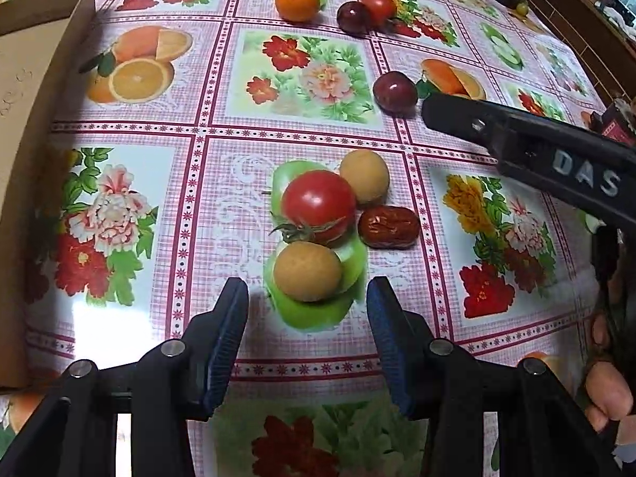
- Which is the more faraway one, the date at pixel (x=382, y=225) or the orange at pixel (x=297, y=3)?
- the orange
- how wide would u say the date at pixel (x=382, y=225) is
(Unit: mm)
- about 20 millimetres
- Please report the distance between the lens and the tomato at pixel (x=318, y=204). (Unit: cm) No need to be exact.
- about 13 centimetres
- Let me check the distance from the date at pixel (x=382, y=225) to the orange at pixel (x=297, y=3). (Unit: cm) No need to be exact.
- about 18 centimetres
